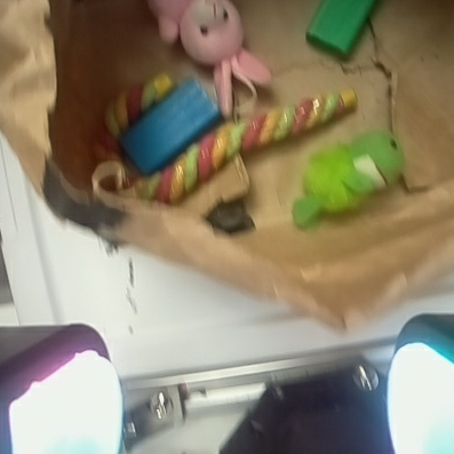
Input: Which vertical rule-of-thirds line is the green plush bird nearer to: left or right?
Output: right
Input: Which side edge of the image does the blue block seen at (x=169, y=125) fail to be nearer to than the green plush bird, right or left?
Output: right
